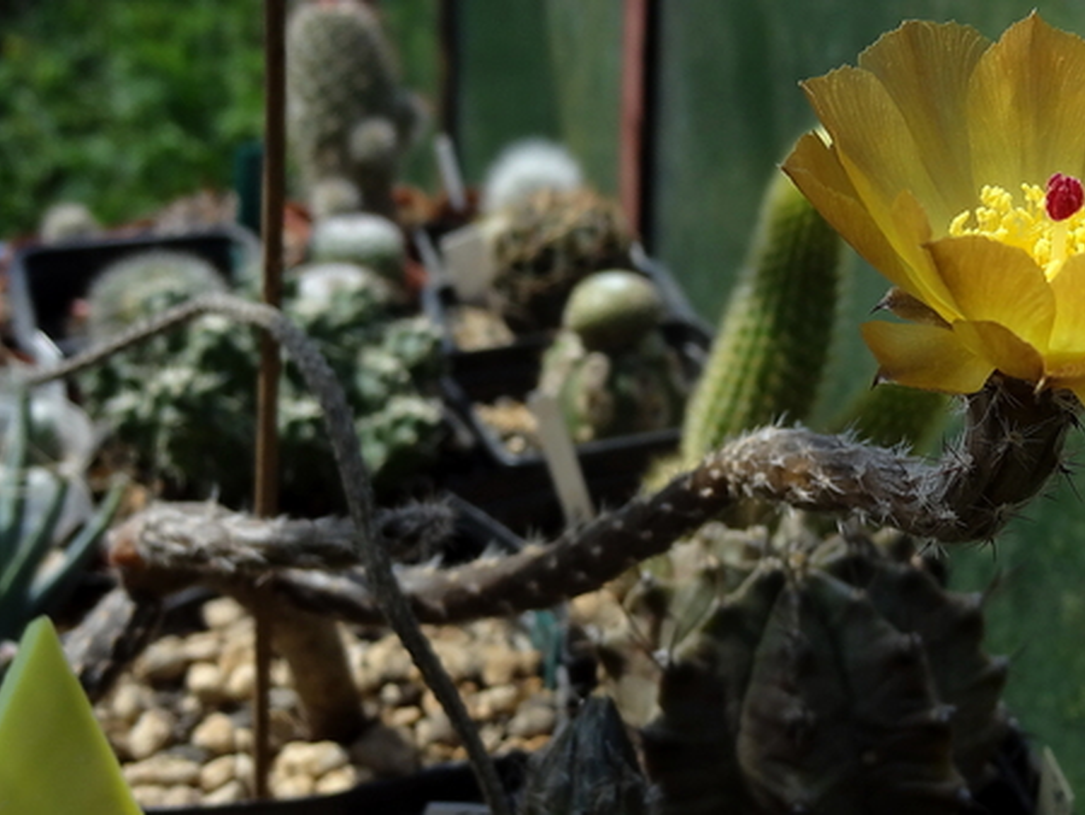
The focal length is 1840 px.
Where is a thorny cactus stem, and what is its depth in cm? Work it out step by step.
Pixel: (782, 478)
Edge pixels: (297, 601), (1064, 435)
Size in pixels = √((1064 − 297)² + (601 − 435)²) = 785 px
Real size ≈ 10.9 cm
Depth = focal length × real size / size in pixels = 1840 × 10.9 / 785 = 25.5 cm
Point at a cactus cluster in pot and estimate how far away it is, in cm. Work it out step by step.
Pixel: (223, 372)
Edge pixels: (83, 387), (435, 382)
Size in pixels = √((435 − 83)² + (387 − 382)²) = 352 px
Real size ≈ 9.5 cm
Depth = focal length × real size / size in pixels = 1840 × 9.5 / 352 = 49.7 cm
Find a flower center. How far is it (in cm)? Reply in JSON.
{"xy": [1074, 230], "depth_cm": 25.4}
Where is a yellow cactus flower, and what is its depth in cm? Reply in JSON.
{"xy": [1059, 208], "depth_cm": 24.4}
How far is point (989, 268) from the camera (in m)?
0.224
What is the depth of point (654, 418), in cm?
53.6
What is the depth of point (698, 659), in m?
0.334
